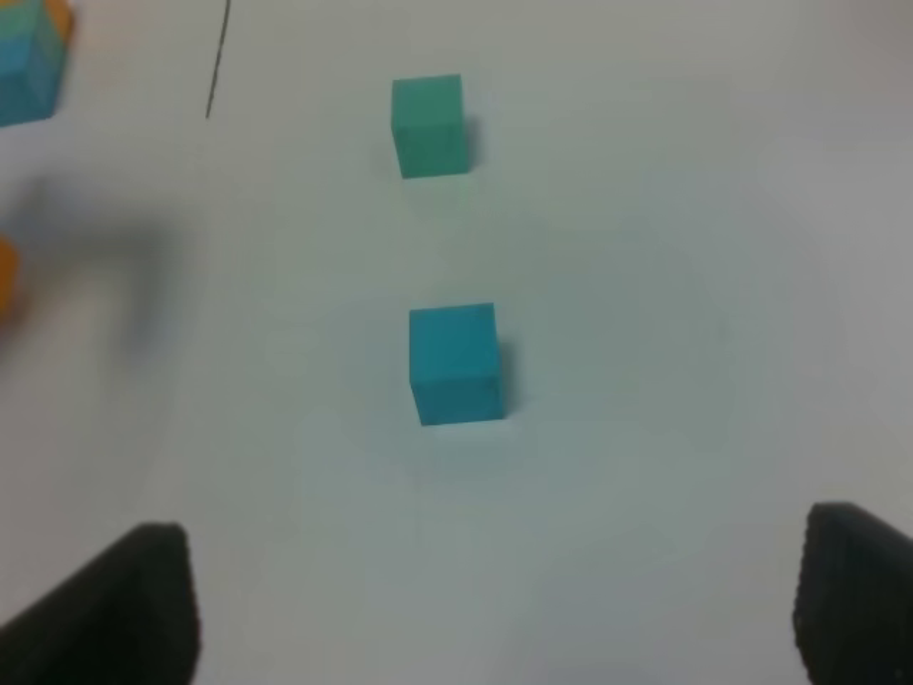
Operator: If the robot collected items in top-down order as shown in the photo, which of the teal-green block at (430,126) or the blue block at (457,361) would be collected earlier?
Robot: the teal-green block
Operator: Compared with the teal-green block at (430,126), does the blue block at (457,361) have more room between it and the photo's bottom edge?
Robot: no
